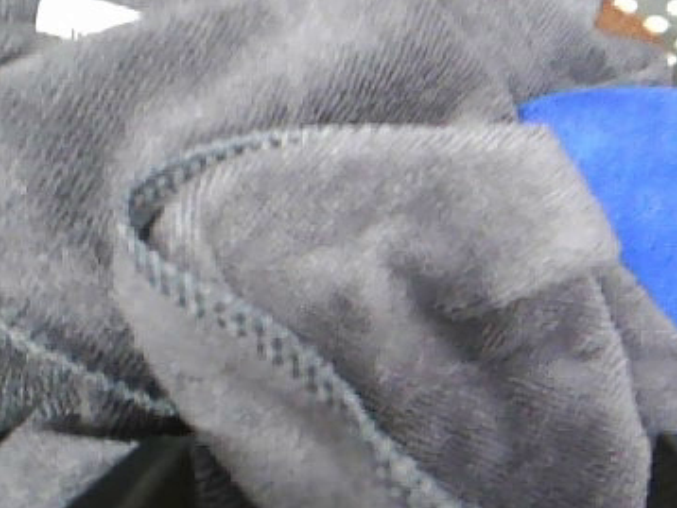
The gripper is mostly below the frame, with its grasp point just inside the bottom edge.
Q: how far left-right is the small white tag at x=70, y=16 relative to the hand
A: Should be 6.4 cm to the left.
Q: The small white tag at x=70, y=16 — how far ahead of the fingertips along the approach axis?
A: Estimated 8.0 cm.
